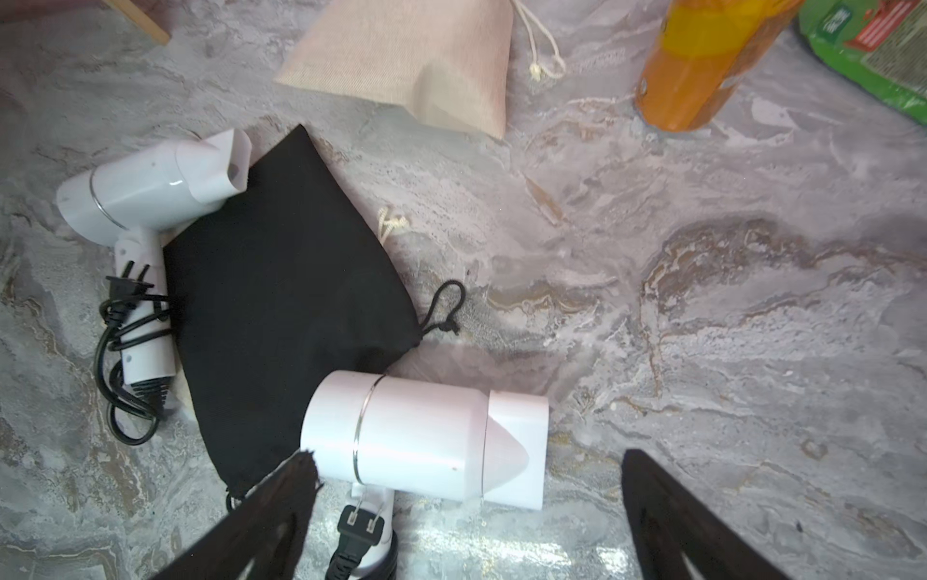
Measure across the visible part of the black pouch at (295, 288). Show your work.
True size ≈ 20.5 cm
Opposite edges: (188, 382), (367, 226)
Size in the image = √((367 − 188)² + (382 − 226)²) = 237 px
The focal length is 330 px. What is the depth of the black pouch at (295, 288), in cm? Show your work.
Depth = focal length × true size / size in the image = 330 × 20.5 / 237 = 28.5 cm
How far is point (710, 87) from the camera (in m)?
0.218
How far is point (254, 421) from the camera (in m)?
0.260
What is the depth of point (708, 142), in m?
0.265
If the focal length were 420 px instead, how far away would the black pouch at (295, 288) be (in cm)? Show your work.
Depth = focal length × true size / size in the image = 420 × 20.5 / 237 = 36.3 cm
